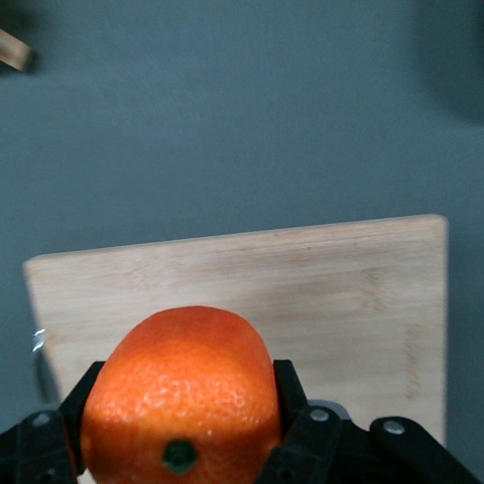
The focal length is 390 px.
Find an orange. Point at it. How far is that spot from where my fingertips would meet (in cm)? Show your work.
Where the fingertips would meet: at (193, 394), depth ≈ 16.4 cm
Orange: at (182, 408), depth ≈ 11.3 cm
Ahead = object depth − fingertip depth = 11.3 − 16.4 = -5.1 cm
Right of the fingertips ≈ 0.0 cm
Down from the fingertips ≈ -1.5 cm
Distance = √(ahead² + right² + down²) = √((-5.1)² + 0.0² + (-1.5)²) = 5.3 cm
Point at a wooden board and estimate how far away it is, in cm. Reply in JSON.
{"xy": [343, 299], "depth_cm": 31.0}
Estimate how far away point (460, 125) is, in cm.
29.1
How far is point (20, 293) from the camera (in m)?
0.334
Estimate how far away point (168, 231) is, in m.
0.317
